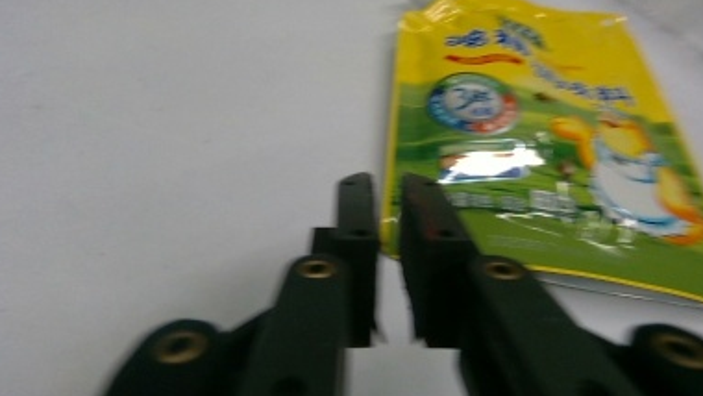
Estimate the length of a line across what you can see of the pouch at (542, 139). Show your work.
Physical size ≈ 14.8 cm
Edge pixels: (389, 114), (696, 164)
Size in the image = √((696 − 389)² + (164 − 114)²) = 311 px
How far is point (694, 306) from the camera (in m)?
0.159
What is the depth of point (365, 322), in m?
0.080
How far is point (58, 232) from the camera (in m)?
0.149
